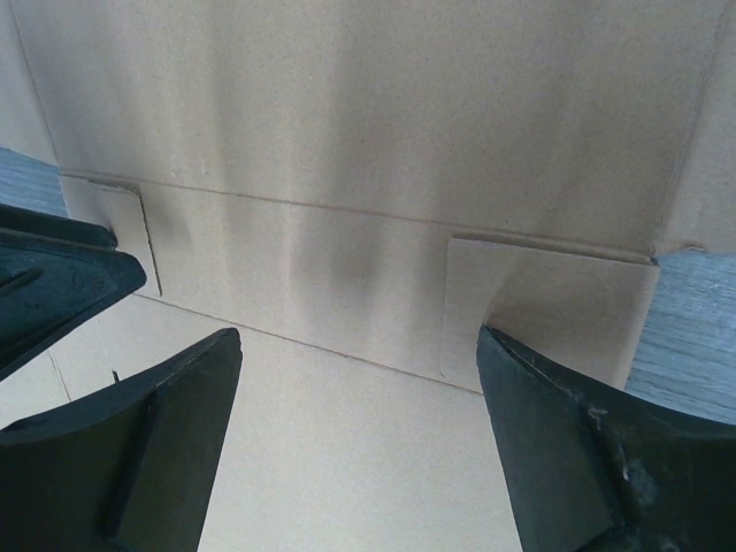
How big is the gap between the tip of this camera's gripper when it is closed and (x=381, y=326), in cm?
1.9

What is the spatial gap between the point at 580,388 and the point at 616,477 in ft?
0.083

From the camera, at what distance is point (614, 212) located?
118mm

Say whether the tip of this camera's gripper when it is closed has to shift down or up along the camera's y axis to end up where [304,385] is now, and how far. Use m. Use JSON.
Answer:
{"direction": "down", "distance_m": 0.028}

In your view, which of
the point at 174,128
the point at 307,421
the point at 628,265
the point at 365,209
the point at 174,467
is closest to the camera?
the point at 174,467

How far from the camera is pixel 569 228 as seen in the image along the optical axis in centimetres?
12.4

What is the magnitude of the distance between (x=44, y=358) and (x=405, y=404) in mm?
267

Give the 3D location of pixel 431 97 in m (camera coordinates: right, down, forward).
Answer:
(0.020, -0.052, 0.127)

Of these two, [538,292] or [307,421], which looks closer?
[538,292]

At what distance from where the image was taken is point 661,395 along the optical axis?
0.429 ft

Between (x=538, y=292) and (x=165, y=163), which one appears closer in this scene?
(x=538, y=292)

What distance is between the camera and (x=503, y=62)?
0.379 feet

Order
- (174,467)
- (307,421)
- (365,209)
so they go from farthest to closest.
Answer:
(307,421)
(365,209)
(174,467)

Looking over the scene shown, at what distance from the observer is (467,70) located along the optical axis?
120 mm

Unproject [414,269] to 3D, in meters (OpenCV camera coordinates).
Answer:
(0.018, -0.004, 0.151)

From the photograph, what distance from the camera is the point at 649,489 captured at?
60mm

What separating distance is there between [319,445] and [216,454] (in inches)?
3.55

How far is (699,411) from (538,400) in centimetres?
6.6

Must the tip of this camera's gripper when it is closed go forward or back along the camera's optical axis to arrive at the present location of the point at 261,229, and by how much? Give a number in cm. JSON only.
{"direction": "forward", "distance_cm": 2.4}

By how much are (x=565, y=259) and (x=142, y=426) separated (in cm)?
11.3

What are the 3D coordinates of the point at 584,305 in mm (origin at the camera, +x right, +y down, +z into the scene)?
(65, 7, 130)

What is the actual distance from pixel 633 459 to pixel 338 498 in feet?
0.597

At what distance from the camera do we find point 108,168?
0.199 m

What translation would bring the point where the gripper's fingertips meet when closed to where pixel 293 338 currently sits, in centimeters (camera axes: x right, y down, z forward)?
(-2.6, 0.6, 4.0)

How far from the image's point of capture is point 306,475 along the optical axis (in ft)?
0.734

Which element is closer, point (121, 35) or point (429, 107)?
point (429, 107)

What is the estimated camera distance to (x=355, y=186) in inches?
5.85
